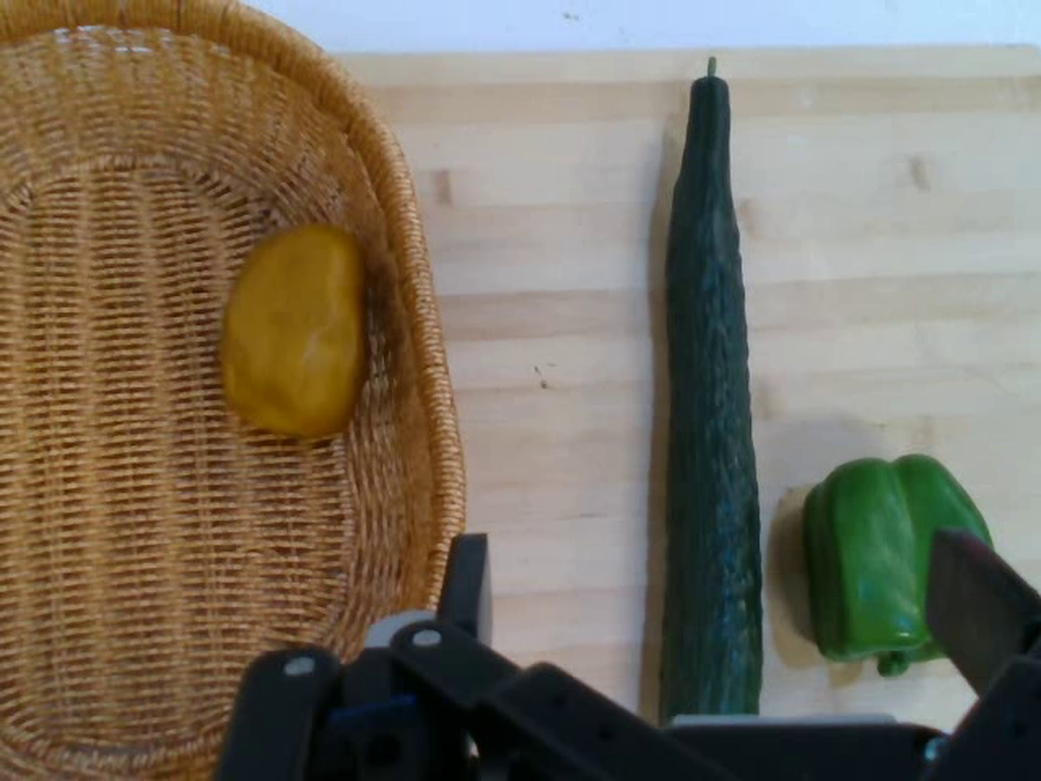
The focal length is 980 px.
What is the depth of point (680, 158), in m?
0.512
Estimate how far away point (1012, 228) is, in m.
0.514
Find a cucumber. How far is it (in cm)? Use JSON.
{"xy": [711, 407], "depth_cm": 43.0}
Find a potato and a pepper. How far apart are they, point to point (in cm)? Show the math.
Potato: at (296, 329), depth ≈ 39.2 cm
Pepper: at (879, 554), depth ≈ 39.1 cm
Difference across the image ≈ 24.7 cm
Depth difference = 39.2 − 39.1 = 0.1 cm
Total distance = √(difference across the image² + depth difference²) = √(24.7² + 0.1²) = 24.7 cm
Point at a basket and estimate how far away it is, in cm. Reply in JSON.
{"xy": [132, 571], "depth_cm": 40.9}
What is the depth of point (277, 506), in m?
0.423
